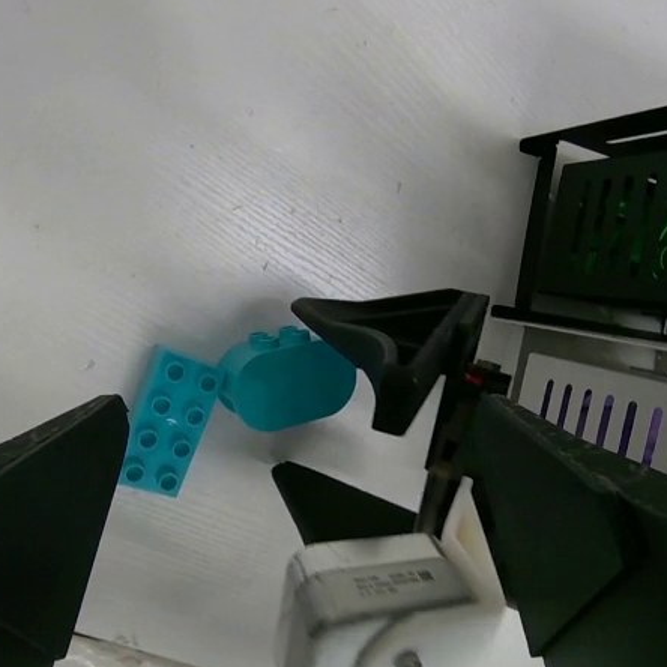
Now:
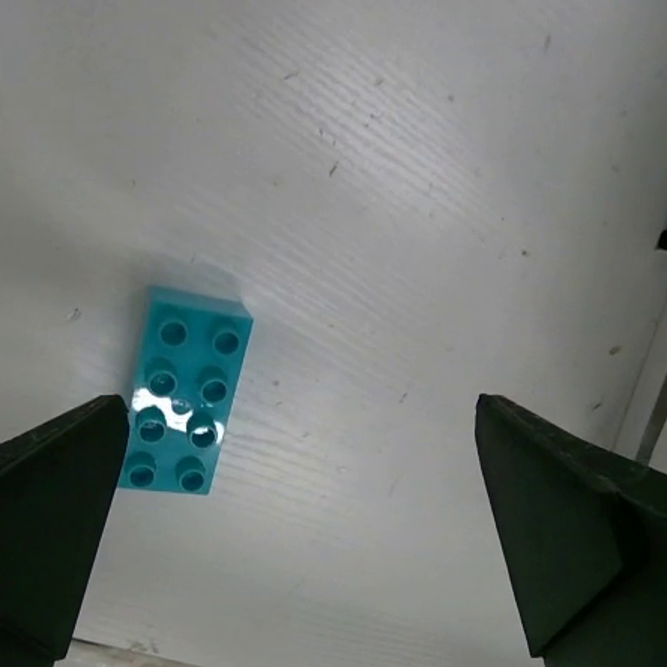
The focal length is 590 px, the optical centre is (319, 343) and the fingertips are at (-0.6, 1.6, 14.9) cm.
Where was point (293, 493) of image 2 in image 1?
[243, 503]
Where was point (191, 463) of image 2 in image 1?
[170, 469]
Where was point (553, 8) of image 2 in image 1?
[399, 166]
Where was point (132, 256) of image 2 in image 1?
[136, 324]
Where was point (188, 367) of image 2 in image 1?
[180, 398]
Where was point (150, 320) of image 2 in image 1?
[160, 362]
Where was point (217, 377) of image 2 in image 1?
[198, 407]
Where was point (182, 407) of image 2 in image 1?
[172, 425]
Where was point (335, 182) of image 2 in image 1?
[267, 274]
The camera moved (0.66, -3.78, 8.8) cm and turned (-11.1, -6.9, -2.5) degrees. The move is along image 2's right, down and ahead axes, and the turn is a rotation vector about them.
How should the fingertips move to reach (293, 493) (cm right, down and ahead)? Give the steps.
Same point in image 1: (243, 503)
Lens distortion: small
Without the rotation = (243, 503) rotated by (11.1, 6.9, 2.5) degrees = (312, 382)
Shift in y = 382 - 493 = -111 px
Pixels from centre = 382 - 343 = 39 px
Depth = (focal length * move down - pixels from centre * move ahead) / shift = (590 * (-3.78) - 39 * 8.8) / (-111) = (-2230.2 - 343.2) / (-111) = -2573.4 / (-111) = 23.2 cm
Right of the camera = (x - centre x) * depth / focal length = (293 - 319) * 23.2 / 590 = -1.0 cm
Down from the camera = (y - centre y) * depth / focal length = (493 - 343) * 23.2 / 590 = 5.9 cm
Offset = (right, down, depth) - fingertips = (-1.0, 5.9, 23.2) - (-0.6, 1.6, 14.9) = (-0.4, 4.3, 8.3) cm
Would the fingertips close on that exact spot? no
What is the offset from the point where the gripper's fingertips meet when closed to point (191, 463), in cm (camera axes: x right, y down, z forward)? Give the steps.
Same point in image 1: (170, 469)
Lens distortion: small
Without the rotation = (170, 469) rotated by (11.1, 6.9, 2.5) degrees = (244, 346)
Shift in y = 346 - 463 = -117 px
Pixels from centre = 346 - 343 = 3 px
Depth = (focal length * move down - pixels from centre * move ahead) / shift = (590 * (-3.78) - 3 * 8.8) / (-117) = (-2230.2 - 26.4) / (-117) = -2256.6 / (-117) = 19.3 cm
Right of the camera = (x - centre x) * depth / focal length = (191 - 319) * 19.3 / 590 = -4.2 cm
Down from the camera = (y - centre y) * depth / focal length = (463 - 343) * 19.3 / 590 = 3.9 cm
Offset = (right, down, depth) - fingertips = (-4.2, 3.9, 19.3) - (-0.6, 1.6, 14.9) = (-3.6, 2.3, 4.4) cm
Would the fingertips close on that exact spot? no
